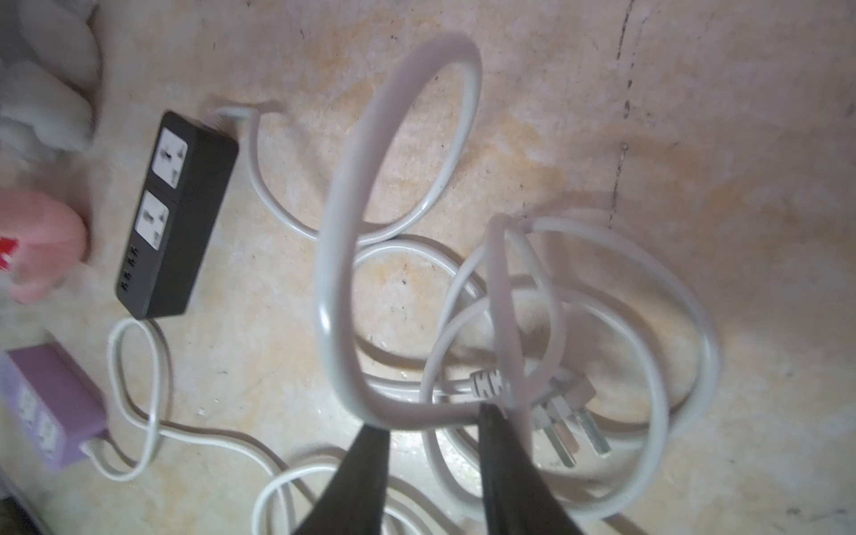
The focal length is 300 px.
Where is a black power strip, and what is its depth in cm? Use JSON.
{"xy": [194, 154], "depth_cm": 22.7}
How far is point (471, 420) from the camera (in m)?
0.090
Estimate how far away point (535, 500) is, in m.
0.061
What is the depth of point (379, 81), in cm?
20.2
